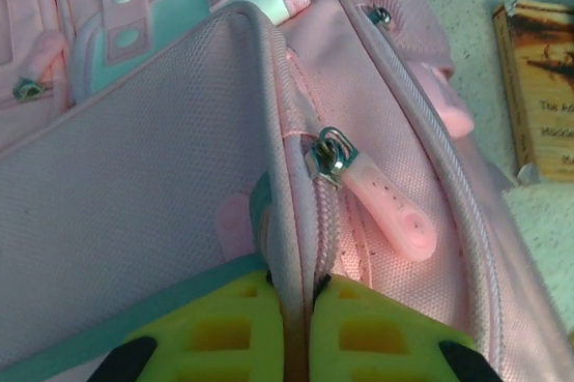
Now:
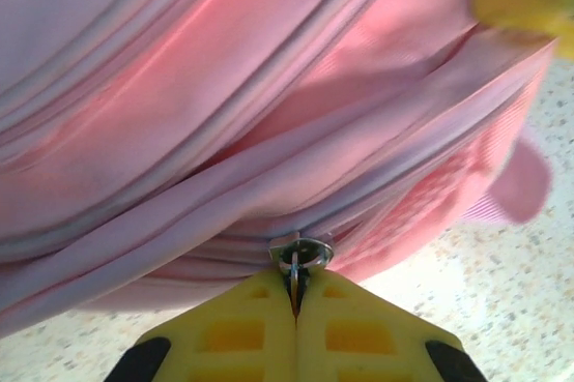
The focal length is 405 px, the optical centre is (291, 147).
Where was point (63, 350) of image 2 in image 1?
out of view
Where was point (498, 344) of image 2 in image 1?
out of view
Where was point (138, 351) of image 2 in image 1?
on the gripper
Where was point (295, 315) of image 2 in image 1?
on the gripper
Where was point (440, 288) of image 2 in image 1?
out of view
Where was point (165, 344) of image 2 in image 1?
on the gripper
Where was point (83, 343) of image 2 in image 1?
out of view
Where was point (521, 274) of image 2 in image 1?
out of view
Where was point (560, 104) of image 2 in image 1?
out of view
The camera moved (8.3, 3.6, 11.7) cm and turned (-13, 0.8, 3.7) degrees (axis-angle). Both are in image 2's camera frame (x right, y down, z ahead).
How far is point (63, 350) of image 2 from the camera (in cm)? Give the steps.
Match in image 1: out of view, so can't triangulate
Depth ≈ 16.2 cm
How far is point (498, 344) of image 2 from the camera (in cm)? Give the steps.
Match in image 1: out of view, so can't triangulate
Depth ≈ 20.1 cm
